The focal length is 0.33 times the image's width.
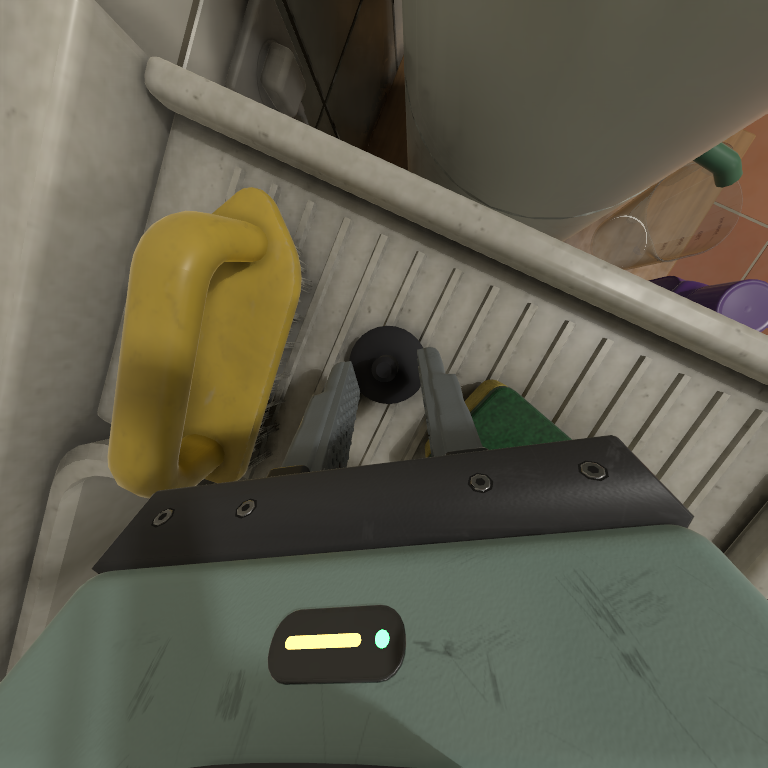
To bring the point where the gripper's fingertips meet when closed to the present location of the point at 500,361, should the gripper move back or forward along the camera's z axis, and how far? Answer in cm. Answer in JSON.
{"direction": "forward", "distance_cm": 2.2}

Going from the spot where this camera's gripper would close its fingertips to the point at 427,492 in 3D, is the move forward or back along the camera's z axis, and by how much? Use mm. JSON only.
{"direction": "back", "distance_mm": 95}

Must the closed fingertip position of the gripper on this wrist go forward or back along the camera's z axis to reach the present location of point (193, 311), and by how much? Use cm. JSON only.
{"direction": "back", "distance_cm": 4.2}

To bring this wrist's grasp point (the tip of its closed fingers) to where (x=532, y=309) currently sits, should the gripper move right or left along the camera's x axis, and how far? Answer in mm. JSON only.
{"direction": "right", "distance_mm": 84}

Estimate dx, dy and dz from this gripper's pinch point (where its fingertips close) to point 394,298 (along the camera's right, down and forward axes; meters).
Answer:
(0.005, -0.046, 0.024)

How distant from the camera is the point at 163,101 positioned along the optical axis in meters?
0.160

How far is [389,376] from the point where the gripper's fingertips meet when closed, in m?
0.003

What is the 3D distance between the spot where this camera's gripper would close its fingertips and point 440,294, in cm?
6.1

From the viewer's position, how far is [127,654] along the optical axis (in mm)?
43

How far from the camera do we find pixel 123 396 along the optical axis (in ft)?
0.369

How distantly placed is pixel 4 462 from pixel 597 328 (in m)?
0.363

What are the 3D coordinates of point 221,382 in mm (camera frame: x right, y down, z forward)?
(-89, -1, 159)

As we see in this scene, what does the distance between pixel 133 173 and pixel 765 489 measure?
42.1cm

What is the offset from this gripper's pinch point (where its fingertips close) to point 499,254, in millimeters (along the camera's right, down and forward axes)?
(60, -62, 1)

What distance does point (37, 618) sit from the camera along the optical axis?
0.228 m

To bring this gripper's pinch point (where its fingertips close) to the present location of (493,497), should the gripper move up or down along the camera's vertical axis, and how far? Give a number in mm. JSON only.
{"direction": "down", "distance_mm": 28}

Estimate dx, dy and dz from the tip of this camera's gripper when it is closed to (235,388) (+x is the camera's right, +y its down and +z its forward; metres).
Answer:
(-0.083, 0.009, 0.006)

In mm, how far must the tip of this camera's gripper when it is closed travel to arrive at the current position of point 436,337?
46

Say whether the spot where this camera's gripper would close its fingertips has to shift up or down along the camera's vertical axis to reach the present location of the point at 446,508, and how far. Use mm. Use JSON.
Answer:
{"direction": "down", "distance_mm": 30}

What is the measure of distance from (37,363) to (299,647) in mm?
234
